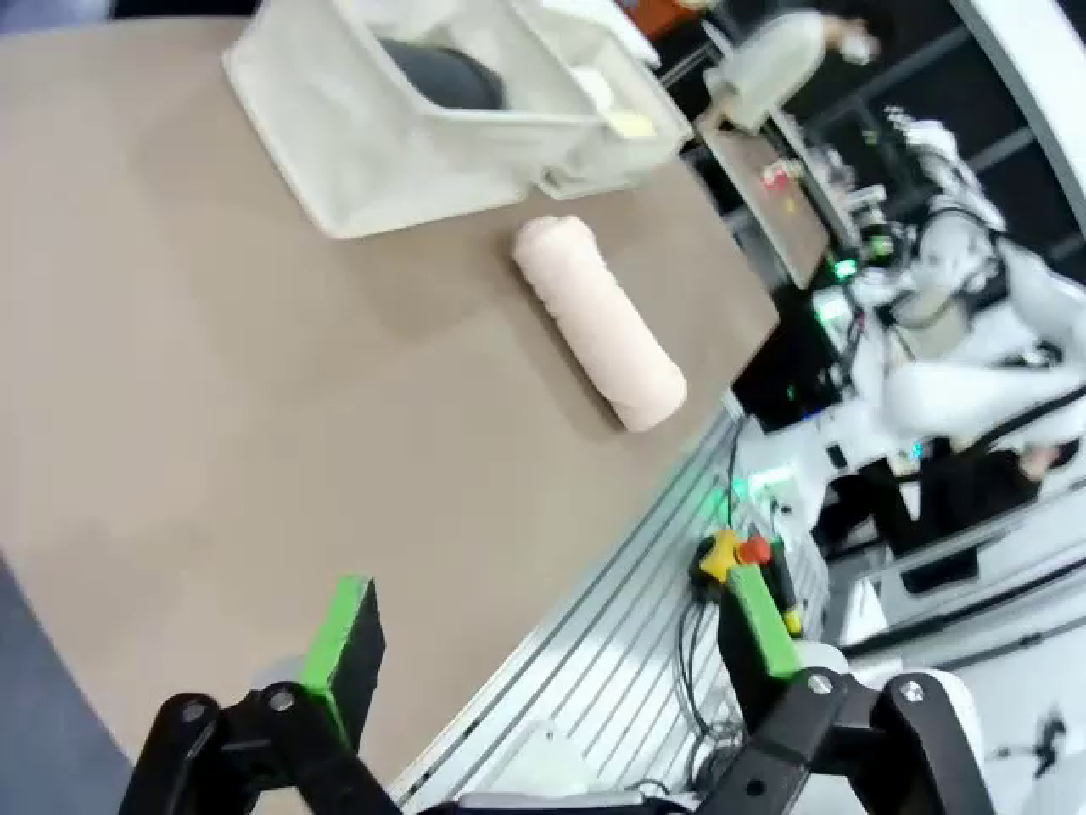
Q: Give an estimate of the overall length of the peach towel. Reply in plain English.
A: Roughly 217 millimetres at its longest.
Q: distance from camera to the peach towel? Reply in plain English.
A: Its depth is about 546 millimetres.
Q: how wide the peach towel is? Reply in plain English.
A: About 67 millimetres.
